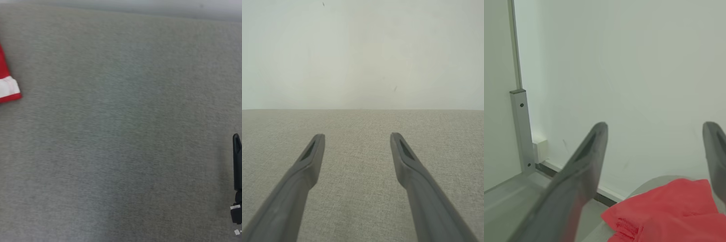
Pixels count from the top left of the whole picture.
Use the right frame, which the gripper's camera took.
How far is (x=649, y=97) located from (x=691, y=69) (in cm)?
13.8

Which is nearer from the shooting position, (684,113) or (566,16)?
(684,113)

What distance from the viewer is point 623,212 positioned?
303 millimetres

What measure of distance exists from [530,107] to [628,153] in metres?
0.418

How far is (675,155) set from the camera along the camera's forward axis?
1.981ft

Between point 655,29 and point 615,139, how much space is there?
0.334 metres

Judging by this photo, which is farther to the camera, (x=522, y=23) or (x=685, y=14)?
(x=522, y=23)

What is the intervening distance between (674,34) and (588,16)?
27.2 centimetres

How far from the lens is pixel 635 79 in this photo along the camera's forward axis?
24.97 inches

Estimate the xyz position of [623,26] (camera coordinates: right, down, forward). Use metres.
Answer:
(0.049, -0.251, 0.624)

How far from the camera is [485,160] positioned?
790mm

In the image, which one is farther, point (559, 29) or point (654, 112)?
point (559, 29)

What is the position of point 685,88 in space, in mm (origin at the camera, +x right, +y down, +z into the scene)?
(195, -81, 548)

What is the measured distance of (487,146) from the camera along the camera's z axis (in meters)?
0.783

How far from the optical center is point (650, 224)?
230mm

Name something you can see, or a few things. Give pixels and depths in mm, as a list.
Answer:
- garment (672,233): 209 mm

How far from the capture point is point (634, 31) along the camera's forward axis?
0.608 m

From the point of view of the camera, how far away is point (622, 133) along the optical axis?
70.3cm
